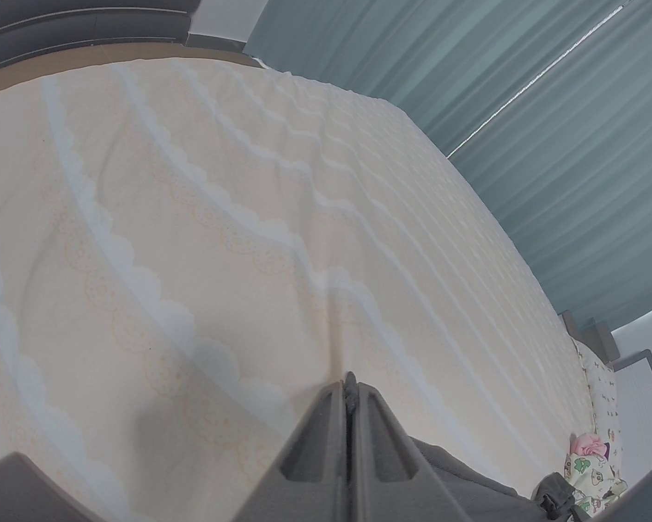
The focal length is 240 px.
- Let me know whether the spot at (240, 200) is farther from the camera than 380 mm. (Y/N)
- N
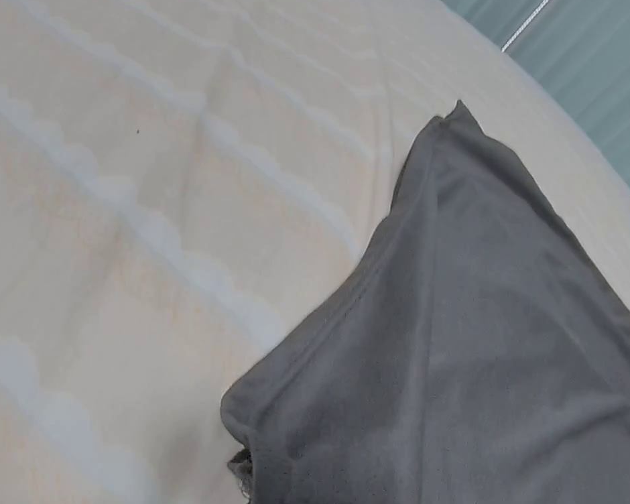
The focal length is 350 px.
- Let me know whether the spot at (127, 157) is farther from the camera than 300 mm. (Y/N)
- N
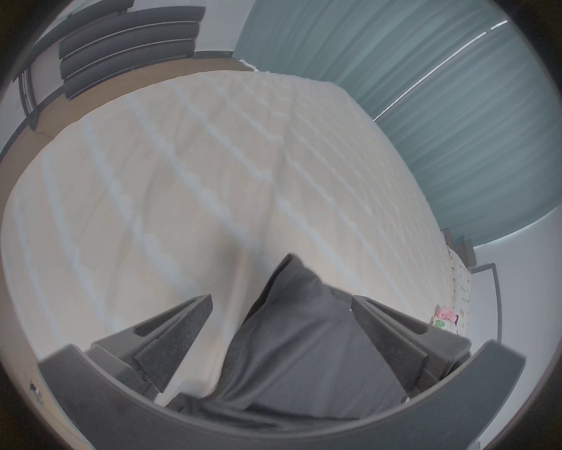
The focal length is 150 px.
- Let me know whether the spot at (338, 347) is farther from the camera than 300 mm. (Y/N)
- N
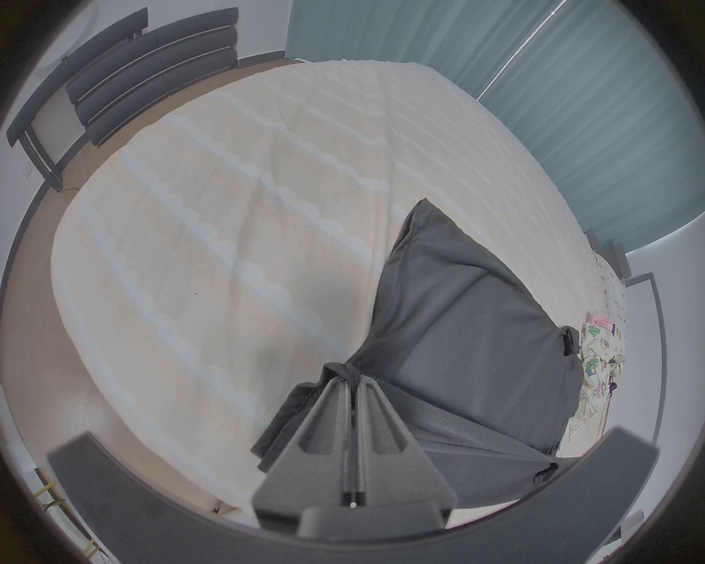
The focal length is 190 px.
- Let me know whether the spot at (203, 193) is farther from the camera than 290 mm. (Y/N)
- N
